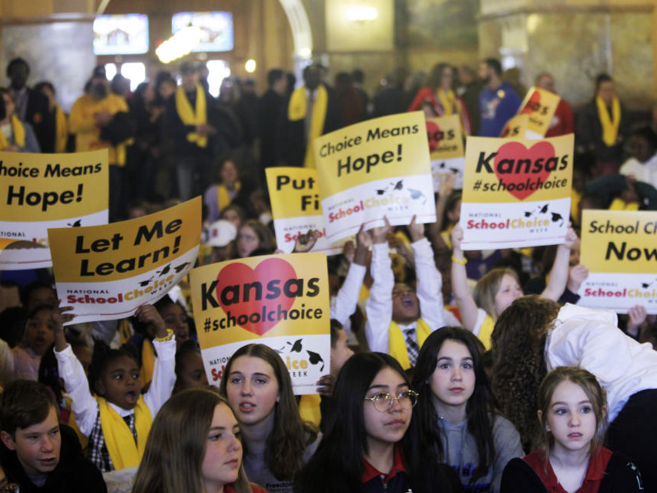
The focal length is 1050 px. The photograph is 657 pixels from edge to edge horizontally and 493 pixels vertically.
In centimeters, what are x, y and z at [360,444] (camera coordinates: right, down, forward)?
(13, 78, 413)

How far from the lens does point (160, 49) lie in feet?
70.1

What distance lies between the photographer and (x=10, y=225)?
22.3 feet

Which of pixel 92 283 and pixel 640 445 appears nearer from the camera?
pixel 640 445

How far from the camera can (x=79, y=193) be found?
6972mm

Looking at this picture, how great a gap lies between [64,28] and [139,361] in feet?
33.9

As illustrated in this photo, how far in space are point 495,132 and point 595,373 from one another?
9643 mm

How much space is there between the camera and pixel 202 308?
581 cm

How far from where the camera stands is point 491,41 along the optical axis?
60.1 ft

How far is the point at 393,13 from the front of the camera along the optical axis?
2508 cm

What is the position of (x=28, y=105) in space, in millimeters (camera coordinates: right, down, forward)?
(-3853, -1803, 13491)

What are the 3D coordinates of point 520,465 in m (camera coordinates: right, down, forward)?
(0.76, 0.87, 4.19)

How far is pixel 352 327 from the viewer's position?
7472 millimetres

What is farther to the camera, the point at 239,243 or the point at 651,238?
the point at 239,243

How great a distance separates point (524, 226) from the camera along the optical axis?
706 centimetres

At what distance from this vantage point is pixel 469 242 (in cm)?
694

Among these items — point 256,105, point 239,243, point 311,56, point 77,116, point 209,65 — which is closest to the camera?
point 239,243

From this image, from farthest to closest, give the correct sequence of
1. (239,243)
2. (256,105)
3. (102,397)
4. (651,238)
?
(256,105) → (239,243) → (651,238) → (102,397)

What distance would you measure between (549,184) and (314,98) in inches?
338

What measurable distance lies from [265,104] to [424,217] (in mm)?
10357

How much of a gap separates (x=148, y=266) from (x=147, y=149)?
9.52 metres

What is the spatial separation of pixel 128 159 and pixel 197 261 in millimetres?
6335

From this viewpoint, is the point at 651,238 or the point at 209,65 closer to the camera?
the point at 651,238
